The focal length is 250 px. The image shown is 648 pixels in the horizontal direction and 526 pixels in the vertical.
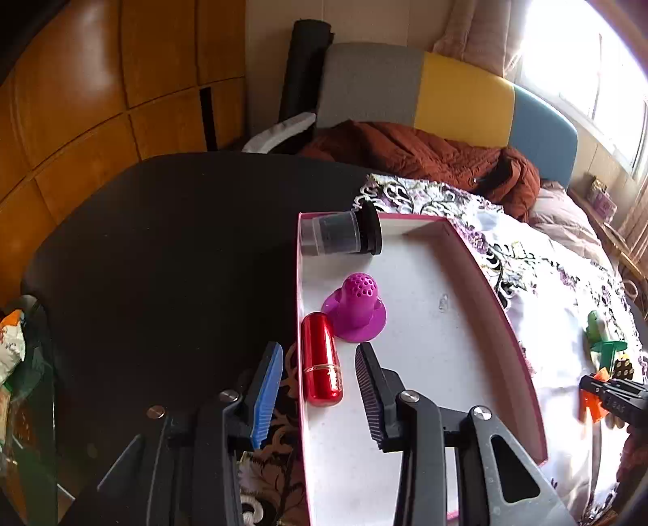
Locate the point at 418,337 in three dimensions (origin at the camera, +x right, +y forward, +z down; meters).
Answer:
(0.089, 0.204, 0.049)

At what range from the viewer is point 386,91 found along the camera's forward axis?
691 millimetres

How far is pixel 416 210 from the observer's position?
1.120 ft

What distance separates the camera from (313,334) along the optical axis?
182 mm

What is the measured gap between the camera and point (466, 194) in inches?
14.89

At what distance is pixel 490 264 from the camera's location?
28.0cm

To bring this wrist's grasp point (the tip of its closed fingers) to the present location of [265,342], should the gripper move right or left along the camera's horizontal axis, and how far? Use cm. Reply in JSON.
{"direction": "left", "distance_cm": 4.5}

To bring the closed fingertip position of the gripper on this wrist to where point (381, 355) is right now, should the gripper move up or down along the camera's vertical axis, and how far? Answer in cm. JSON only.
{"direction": "down", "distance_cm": 2.5}

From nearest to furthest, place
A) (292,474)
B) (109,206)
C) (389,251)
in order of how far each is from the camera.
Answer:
(292,474)
(389,251)
(109,206)

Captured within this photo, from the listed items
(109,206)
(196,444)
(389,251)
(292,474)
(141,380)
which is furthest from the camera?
(109,206)

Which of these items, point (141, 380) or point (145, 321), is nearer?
point (141, 380)

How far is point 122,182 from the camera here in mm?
441

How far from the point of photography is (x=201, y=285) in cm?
24.2

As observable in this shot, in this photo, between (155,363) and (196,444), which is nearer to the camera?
(196,444)

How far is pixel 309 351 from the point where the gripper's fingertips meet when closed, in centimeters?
4.6

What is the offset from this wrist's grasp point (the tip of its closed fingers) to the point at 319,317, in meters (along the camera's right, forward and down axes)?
(0.001, 0.061, -0.007)

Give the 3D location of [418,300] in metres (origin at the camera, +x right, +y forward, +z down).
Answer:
(0.099, 0.231, 0.018)

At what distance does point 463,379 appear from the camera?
0.176 metres

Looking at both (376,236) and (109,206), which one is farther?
(109,206)

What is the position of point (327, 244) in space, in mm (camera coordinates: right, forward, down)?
(9, 245, -37)

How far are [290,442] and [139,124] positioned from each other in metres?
0.979

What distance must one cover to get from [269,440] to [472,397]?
0.548 feet

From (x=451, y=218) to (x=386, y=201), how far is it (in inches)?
4.17

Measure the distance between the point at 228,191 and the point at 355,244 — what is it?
0.818 feet

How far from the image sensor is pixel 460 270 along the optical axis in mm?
251

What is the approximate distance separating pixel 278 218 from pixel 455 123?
82.0 cm

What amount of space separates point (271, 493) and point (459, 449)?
5.21 inches
